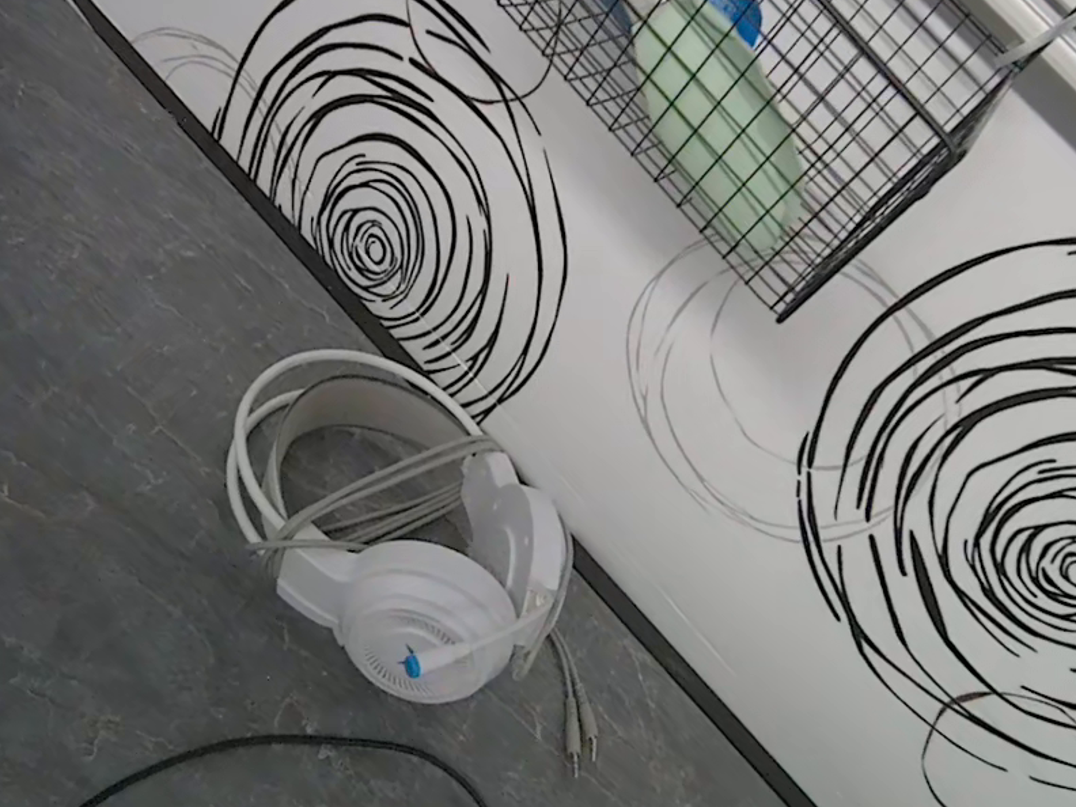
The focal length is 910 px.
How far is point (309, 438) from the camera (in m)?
0.586
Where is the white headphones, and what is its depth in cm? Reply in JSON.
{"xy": [428, 612], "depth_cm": 45.5}
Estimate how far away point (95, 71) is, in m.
0.667
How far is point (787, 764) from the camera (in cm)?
66.7
